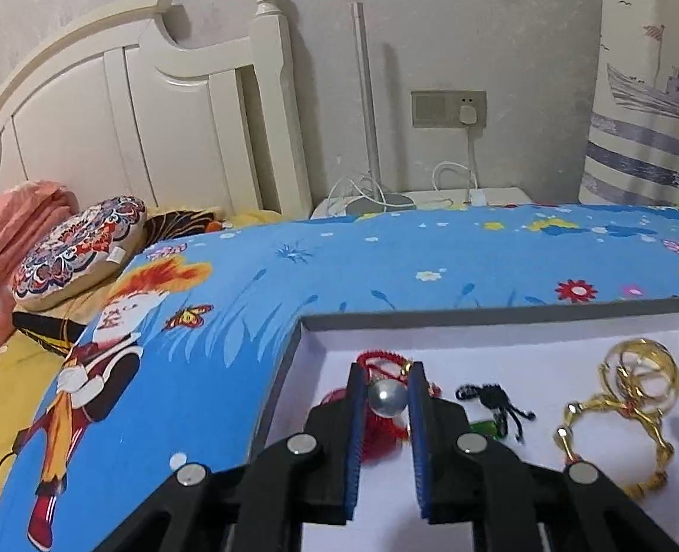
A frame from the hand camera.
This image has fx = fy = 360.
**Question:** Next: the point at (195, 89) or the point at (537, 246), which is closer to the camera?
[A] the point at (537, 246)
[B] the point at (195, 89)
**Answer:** [A] the point at (537, 246)

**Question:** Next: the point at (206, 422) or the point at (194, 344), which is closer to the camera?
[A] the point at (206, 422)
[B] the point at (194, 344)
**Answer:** [A] the point at (206, 422)

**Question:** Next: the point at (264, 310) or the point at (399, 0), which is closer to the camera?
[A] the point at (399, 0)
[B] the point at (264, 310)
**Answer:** [B] the point at (264, 310)

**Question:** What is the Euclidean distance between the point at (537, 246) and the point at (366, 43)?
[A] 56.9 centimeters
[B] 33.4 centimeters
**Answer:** [A] 56.9 centimeters

